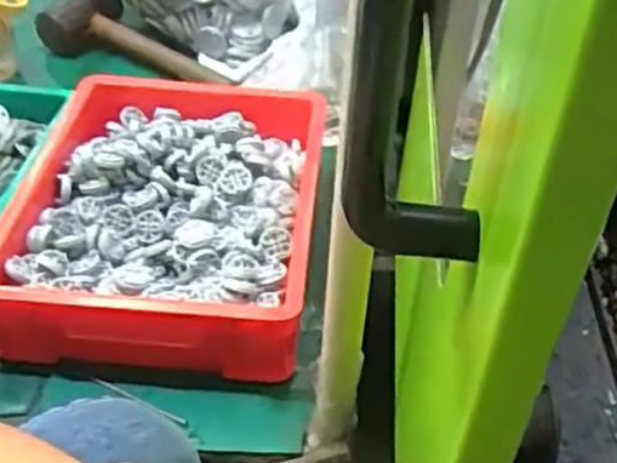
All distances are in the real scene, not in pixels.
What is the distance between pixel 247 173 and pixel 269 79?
1.008 feet

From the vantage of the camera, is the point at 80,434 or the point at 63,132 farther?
the point at 63,132

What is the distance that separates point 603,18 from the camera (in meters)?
0.196

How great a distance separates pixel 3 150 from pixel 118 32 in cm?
33.4

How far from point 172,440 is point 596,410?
0.345 m

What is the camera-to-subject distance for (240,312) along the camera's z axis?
594 mm

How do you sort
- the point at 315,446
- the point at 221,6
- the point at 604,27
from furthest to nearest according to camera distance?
1. the point at 221,6
2. the point at 315,446
3. the point at 604,27

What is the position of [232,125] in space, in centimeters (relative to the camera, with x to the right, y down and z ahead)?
(-7.9, -11.0, 80.6)

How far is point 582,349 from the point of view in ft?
2.152

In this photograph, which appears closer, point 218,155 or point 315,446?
point 315,446

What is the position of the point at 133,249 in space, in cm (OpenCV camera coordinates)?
(-16.1, 1.6, 72.0)

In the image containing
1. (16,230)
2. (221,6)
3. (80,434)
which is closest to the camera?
(80,434)

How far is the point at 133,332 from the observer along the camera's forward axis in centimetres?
60.8

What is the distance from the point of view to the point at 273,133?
2.849 feet

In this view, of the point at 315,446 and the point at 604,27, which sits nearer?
the point at 604,27

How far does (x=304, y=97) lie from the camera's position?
837 mm

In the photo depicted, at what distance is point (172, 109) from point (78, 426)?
491mm

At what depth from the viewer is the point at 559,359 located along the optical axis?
0.648 m

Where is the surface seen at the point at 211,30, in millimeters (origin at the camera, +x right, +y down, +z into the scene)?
(-132, -274, 1064)

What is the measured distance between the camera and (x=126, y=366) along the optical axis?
2.150 ft

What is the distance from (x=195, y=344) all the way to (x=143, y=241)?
0.507 ft

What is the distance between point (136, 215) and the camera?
740 mm

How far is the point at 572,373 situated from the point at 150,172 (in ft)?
1.413
